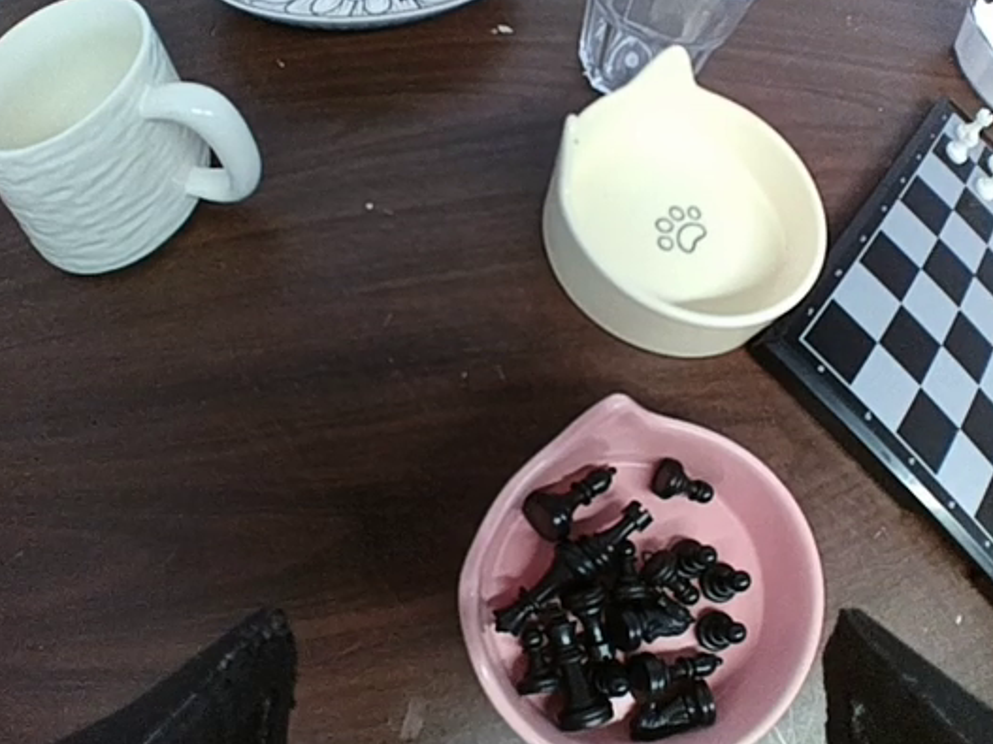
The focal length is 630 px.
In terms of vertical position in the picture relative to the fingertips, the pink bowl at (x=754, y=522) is further up.
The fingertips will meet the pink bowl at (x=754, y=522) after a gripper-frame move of 8 cm right, 8 cm down and 12 cm forward.
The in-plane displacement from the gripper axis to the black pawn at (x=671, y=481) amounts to 4 cm right and 6 cm down.
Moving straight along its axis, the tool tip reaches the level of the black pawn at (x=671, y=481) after 12 cm.
